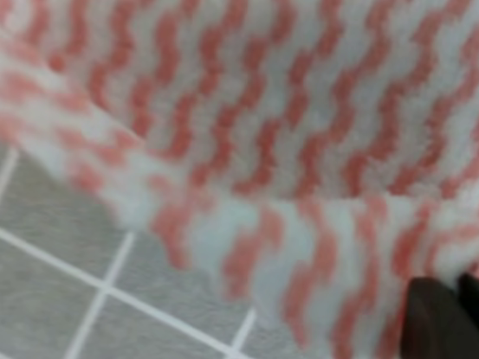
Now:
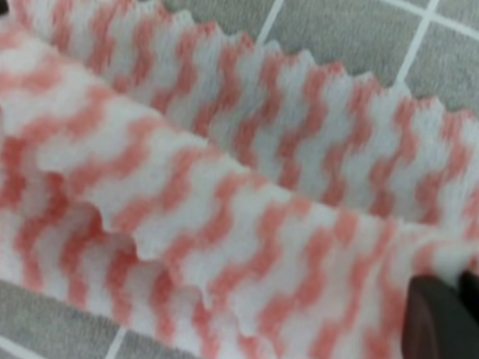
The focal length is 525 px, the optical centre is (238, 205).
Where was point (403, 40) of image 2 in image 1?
out of view
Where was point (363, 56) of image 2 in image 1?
out of view
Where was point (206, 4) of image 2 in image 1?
out of view
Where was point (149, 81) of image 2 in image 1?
out of view
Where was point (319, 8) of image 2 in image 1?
out of view
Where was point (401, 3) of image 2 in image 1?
out of view
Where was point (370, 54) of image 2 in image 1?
out of view
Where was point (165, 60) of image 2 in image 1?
out of view
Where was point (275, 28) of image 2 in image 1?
out of view
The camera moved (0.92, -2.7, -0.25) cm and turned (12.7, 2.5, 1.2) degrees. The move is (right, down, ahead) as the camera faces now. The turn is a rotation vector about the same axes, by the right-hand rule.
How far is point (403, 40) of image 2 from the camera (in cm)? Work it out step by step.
Same point in image 1: out of view, so can't triangulate
Estimated depth ≈ 18.4 cm
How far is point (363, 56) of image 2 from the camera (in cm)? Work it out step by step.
Same point in image 1: out of view, so can't triangulate
Estimated depth ≈ 18.4 cm
